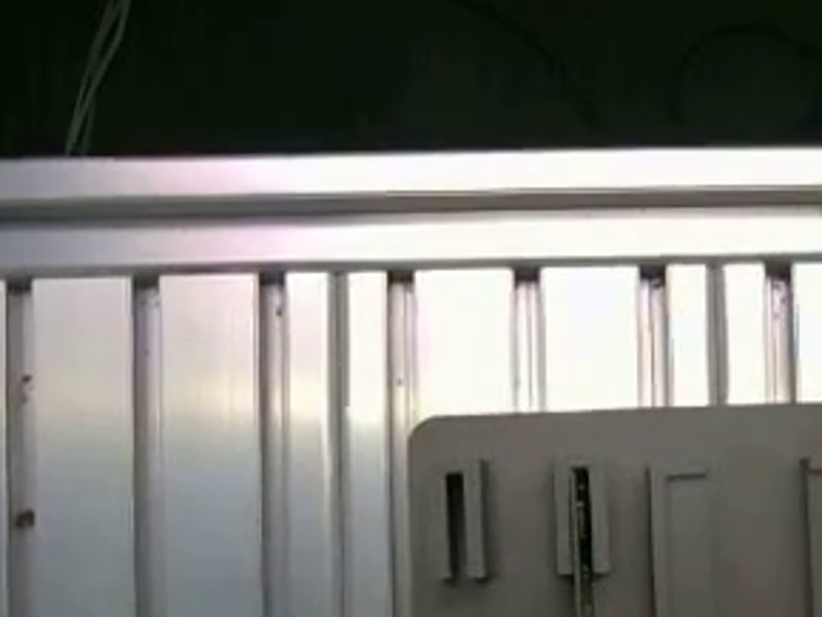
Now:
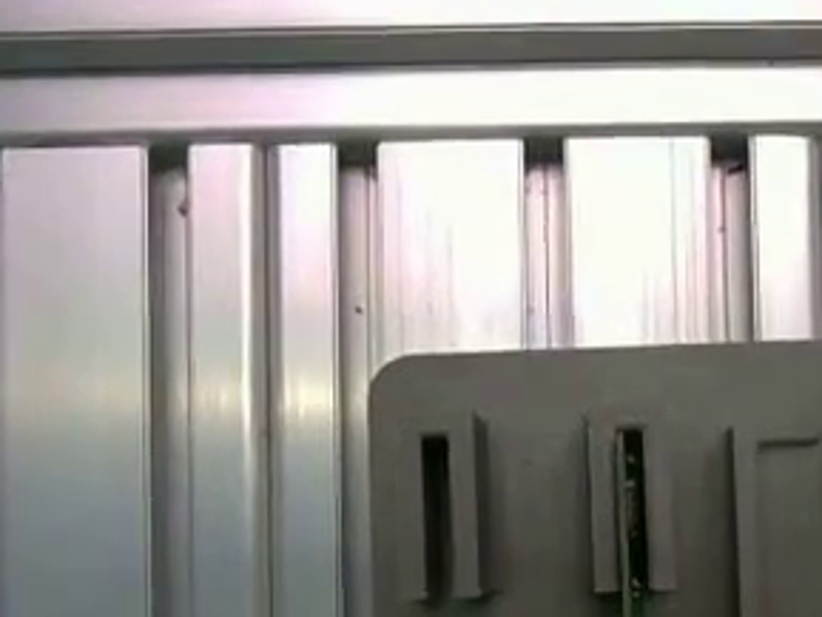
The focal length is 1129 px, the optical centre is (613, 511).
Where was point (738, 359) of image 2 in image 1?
[654, 419]
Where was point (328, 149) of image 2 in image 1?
[381, 274]
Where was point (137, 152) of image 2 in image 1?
[251, 277]
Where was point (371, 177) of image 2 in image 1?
[409, 290]
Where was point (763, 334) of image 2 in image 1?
[675, 399]
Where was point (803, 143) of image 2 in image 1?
[703, 269]
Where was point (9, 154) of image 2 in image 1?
[165, 279]
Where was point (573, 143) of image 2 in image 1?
[547, 270]
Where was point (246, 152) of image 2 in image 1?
[324, 276]
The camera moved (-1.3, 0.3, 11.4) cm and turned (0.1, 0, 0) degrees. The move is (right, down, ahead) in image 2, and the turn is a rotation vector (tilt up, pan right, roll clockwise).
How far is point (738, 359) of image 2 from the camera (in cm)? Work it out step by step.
In image 1: (654, 419)
Lens distortion: small
Without the rotation = (654, 419) rotated by (-0.1, 0, 0) degrees = (654, 421)
Shift in x = 654 - 738 = -84 px
Pixels from centre = 654 - 613 = 41 px
Depth = (focal length · move right - pixels from centre · move ahead) / shift = (1129 · (-1.3) - 41 · 11.4) / (-84) = (-1467.7 - 467.4) / (-84) = -1935.1 / (-84) = 23.0 cm
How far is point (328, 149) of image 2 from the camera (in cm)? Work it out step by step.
In image 1: (381, 274)
Lens distortion: small
Without the rotation = (381, 274) rotated by (-0.1, 0, 0) degrees = (381, 276)
Shift in y = 276 - 149 = 127 px
Pixels from centre = 276 - 511 = -235 px
Depth = (focal length · move down - pixels from centre · move ahead) / shift = (1129 · 0.3 - (-235) · 11.4) / 127 = (338.7 - (-2679)) / 127 = 3017.7 / 127 = 23.8 cm
